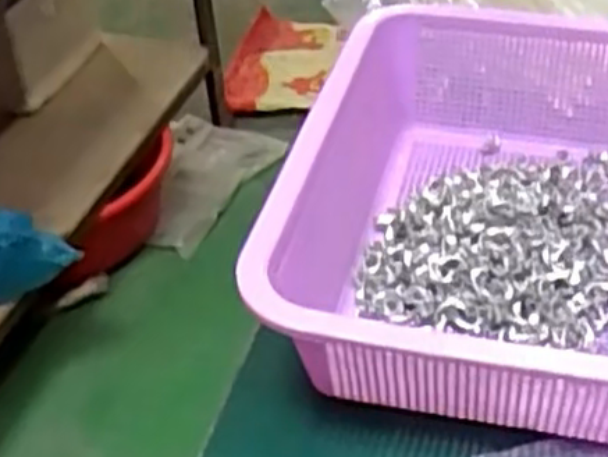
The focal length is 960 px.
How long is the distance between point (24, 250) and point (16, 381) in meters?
0.32

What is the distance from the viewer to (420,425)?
1.461ft

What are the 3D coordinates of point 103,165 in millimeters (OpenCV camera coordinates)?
(-313, -100, 1526)

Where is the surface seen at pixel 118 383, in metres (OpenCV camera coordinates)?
(-0.270, 0.227, 1.437)

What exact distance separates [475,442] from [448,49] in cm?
27.0

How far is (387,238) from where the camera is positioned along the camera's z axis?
531 millimetres

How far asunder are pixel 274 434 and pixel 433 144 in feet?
0.82

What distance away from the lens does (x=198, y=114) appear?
6.356 ft

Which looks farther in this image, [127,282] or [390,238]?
[127,282]

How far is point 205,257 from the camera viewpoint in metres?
1.60

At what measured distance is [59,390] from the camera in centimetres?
142.9

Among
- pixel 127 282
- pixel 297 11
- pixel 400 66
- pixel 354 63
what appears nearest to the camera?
pixel 354 63

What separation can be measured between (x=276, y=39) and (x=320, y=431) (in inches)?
69.08

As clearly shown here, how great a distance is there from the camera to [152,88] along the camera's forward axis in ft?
5.67

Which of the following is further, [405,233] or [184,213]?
[184,213]

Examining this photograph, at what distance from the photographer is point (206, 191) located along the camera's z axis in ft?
5.60

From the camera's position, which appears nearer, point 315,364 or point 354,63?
point 315,364

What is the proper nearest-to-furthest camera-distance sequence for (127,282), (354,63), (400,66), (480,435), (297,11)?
(480,435)
(354,63)
(400,66)
(127,282)
(297,11)

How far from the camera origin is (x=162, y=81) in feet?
5.57

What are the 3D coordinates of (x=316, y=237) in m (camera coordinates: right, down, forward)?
(0.006, 0.004, 0.473)

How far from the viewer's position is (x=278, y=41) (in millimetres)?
2114

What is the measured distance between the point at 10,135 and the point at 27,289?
37.2cm

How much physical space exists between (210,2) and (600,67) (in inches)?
67.56
